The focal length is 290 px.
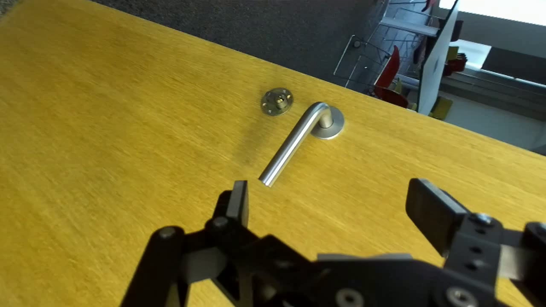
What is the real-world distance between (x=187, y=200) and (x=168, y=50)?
263 millimetres

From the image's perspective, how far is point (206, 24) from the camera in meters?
1.514

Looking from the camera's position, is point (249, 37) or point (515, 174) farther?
point (249, 37)

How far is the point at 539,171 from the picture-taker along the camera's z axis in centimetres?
33.2

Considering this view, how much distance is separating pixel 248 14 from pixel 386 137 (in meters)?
1.533

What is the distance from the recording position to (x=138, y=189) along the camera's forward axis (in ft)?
1.339

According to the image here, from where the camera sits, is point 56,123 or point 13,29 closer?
point 56,123

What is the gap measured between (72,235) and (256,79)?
13.30 inches

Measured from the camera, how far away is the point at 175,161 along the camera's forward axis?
0.414 meters

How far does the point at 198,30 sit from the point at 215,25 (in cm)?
10.3

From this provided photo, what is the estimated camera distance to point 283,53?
1.915 meters

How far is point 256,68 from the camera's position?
44.8cm

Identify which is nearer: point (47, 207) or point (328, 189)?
point (328, 189)

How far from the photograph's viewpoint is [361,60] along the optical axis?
91.22 inches

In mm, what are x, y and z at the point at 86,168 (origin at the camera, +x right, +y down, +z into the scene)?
(-272, 23, 436)

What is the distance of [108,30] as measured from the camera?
0.538 metres

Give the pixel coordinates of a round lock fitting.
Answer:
[277,101]

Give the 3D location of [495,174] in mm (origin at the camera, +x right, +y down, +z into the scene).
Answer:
(263, 25, 339)
